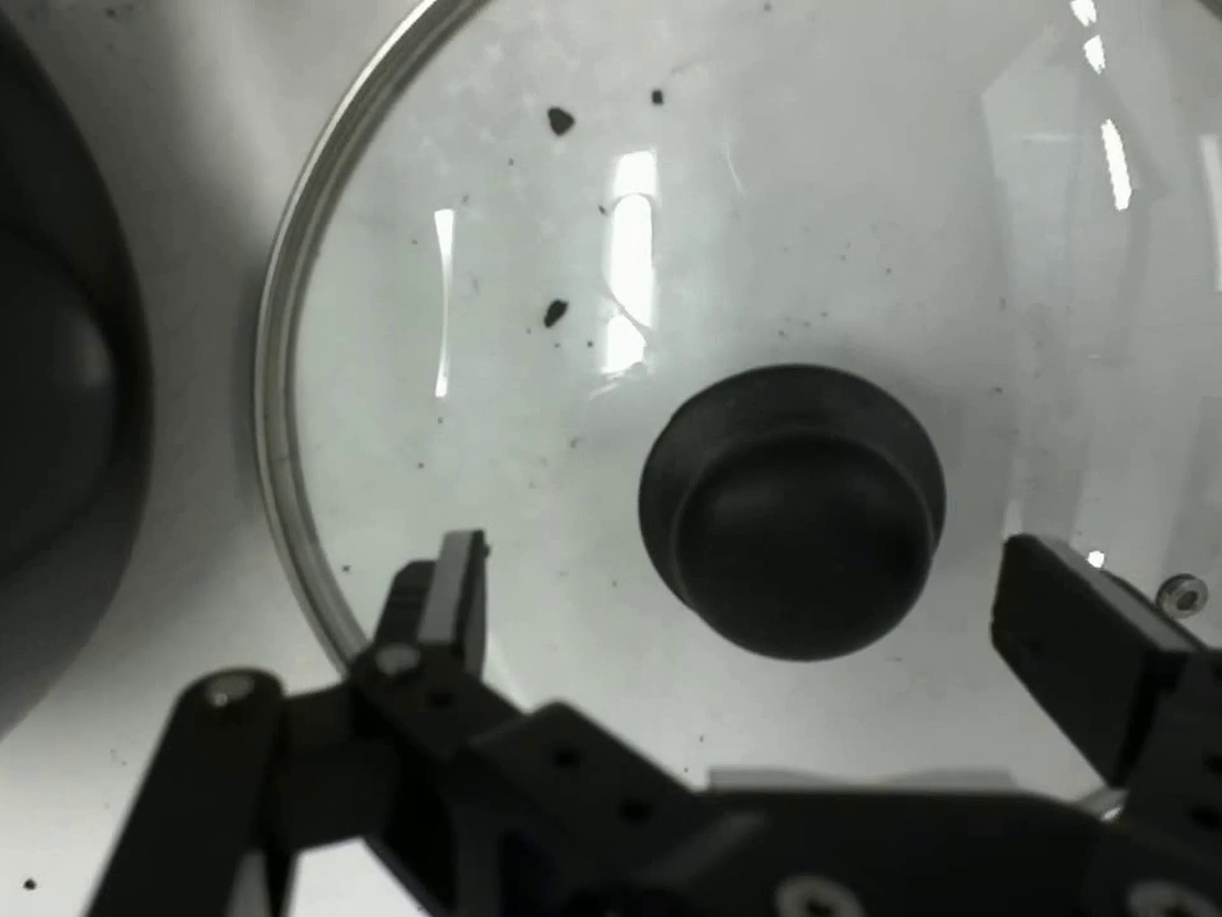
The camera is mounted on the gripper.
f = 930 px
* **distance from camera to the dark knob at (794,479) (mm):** 183
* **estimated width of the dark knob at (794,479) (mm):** 65
